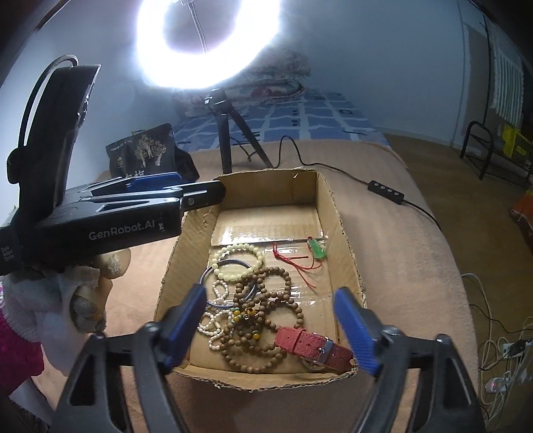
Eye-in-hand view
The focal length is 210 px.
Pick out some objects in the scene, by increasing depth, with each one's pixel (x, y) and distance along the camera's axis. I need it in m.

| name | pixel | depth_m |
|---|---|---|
| red leather watch strap | [315, 347] | 0.122 |
| brown wooden bead bracelet | [247, 321] | 0.184 |
| white pearl bracelet | [214, 319] | 0.197 |
| white pearl bracelet | [220, 299] | 0.213 |
| green jade pendant | [319, 253] | 0.246 |
| white pearl bracelet | [259, 253] | 0.257 |
| black tripod | [218, 101] | 0.295 |
| black inline cable controller | [397, 197] | 0.297 |
| cardboard box | [262, 208] | 0.321 |
| black plastic bag | [153, 151] | 0.353 |

